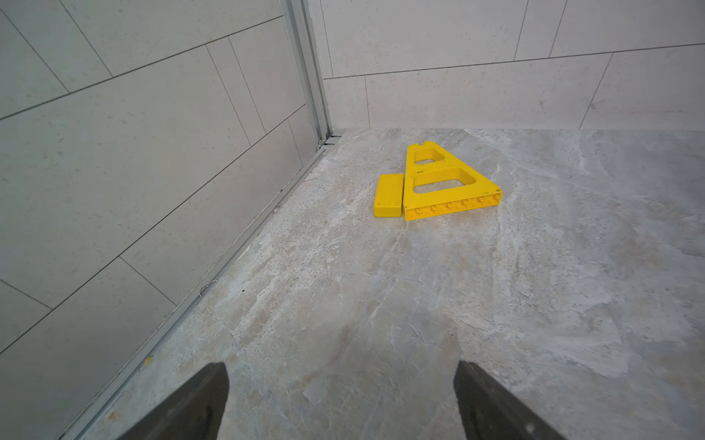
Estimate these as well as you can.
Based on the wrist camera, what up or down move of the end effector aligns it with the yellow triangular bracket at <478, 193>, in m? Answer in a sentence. For the arm to point straight at the yellow triangular bracket at <478, 193>, its up/down shift in the gripper's own frame is 0.009 m up.
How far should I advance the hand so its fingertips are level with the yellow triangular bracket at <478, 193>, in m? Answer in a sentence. The forward distance from the fingertips along the gripper's pointing direction to the yellow triangular bracket at <478, 193> is 0.172 m.
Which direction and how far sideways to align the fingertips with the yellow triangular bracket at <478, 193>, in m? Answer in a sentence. The lateral offset of the yellow triangular bracket at <478, 193> from the gripper fingertips is 0.136 m to the right.
